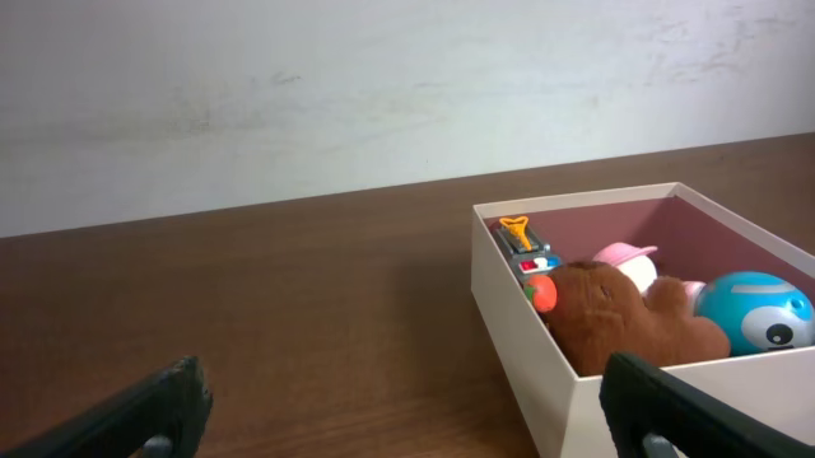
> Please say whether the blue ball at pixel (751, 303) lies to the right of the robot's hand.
Yes.
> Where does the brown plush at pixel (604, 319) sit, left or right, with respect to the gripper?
Looks like right.
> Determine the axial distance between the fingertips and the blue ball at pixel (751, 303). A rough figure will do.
5 in forward.
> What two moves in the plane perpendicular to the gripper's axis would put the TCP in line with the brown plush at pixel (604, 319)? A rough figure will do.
It's 5 in right and 3 in down.
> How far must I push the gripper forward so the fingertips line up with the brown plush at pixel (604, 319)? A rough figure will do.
5 in forward.
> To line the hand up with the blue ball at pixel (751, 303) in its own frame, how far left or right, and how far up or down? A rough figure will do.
It's 8 in right and 3 in down.
